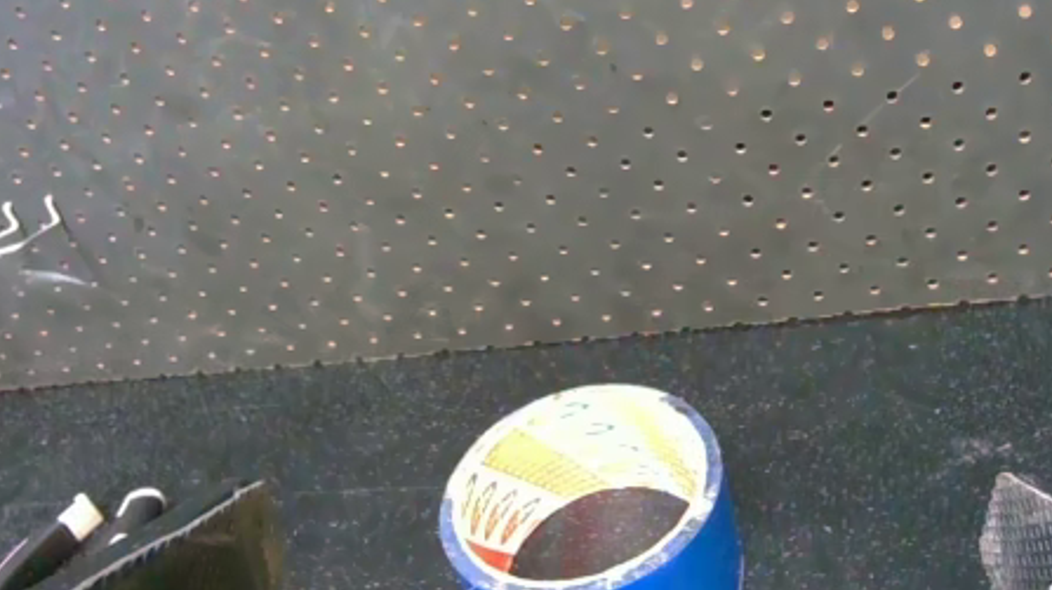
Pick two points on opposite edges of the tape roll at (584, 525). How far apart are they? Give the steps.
True size ≈ 9.2 cm
Edge pixels: (441, 527), (735, 527)
Size in pixels = 735 - 441 = 294 px
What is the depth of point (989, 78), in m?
0.307
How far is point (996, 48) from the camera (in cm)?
30.1
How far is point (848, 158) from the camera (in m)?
0.331
